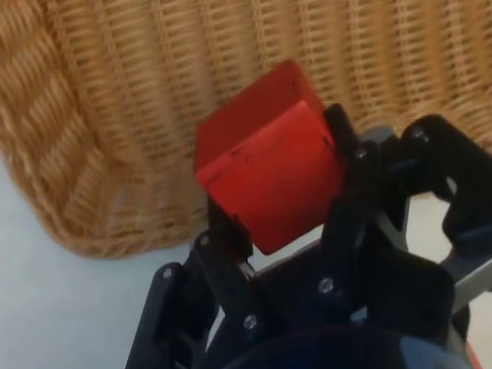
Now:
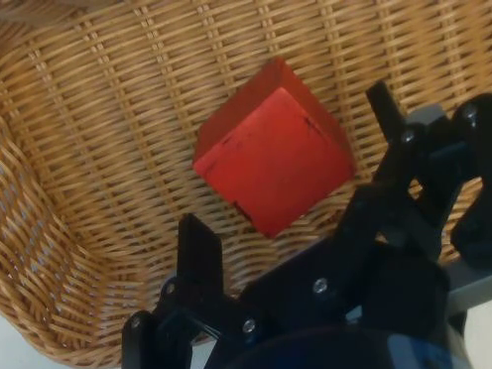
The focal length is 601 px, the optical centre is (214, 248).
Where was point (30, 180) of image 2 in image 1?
[57, 72]
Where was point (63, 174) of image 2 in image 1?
[90, 69]
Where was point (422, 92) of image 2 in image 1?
[426, 22]
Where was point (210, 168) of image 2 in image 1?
moved
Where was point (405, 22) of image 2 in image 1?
out of view
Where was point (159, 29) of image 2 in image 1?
out of view
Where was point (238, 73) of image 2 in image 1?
out of view
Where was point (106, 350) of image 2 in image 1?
[115, 240]
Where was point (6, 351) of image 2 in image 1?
[5, 254]
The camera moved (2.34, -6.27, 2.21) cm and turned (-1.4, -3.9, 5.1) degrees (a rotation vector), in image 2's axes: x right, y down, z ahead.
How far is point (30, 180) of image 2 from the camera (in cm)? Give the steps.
Match in image 1: (57, 72)
Lens distortion: small
With the camera's turn undone = (57, 72) rotated by (1.4, 3.9, -5.1) degrees = (84, 72)
Parallax in y = 72 - 180 = -108 px
Pixels from centre = 72 - 248 = -176 px
Depth = (focal length * move down - pixels from centre * move ahead) / parallax = (601 * (-6.27) - (-176) * 2.21) / (-108) = (-3768.27 - (-388.96)) / (-108) = -3379.31 / (-108) = 31.3 cm
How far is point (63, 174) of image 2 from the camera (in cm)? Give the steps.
Match in image 1: (90, 69)
Lens distortion: small
With the camera's turn undone = (90, 69) rotated by (1.4, 3.9, -5.1) degrees = (115, 65)
Parallax in y = 65 - 174 = -109 px
Pixels from centre = 65 - 248 = -183 px
Depth = (focal length * move down - pixels from centre * move ahead) / parallax = (601 * (-6.27) - (-183) * 2.21) / (-109) = (-3768.27 - (-404.43)) / (-109) = -3363.84 / (-109) = 30.9 cm
